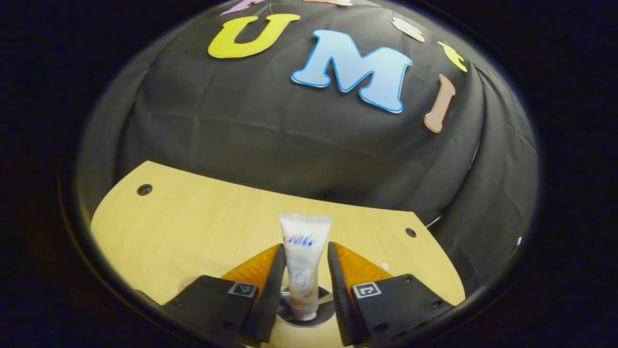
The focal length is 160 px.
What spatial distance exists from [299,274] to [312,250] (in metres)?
0.035

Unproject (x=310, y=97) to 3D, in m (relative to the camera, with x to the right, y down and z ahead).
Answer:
(0.004, -0.325, 0.496)

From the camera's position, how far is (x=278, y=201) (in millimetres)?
467

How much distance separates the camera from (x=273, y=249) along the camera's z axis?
124 millimetres

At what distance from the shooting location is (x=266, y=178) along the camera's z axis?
58.6 centimetres

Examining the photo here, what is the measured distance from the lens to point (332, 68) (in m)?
0.449

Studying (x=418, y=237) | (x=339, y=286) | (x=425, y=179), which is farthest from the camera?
(x=425, y=179)

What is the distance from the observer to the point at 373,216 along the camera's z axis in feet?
1.721

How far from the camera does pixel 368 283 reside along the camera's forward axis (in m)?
0.065

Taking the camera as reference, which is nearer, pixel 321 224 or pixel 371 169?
pixel 321 224

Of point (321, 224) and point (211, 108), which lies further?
point (211, 108)

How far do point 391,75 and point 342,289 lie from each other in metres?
0.734

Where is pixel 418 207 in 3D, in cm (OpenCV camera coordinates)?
(61.8, 20.2, 69.3)

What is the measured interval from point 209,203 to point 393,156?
70.3 cm

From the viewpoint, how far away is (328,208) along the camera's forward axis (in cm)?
50.6

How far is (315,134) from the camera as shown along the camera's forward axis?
54.7 cm

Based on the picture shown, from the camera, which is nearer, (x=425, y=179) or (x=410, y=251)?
(x=410, y=251)

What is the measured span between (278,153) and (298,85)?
0.306 meters

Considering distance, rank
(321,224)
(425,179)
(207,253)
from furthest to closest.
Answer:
(425,179) > (207,253) > (321,224)

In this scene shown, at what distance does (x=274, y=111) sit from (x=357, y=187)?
0.484 metres

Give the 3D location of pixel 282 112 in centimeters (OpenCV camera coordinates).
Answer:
(-9.8, -25.9, 51.1)

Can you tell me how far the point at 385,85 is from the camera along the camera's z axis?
0.457 meters

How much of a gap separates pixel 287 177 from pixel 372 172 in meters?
0.356
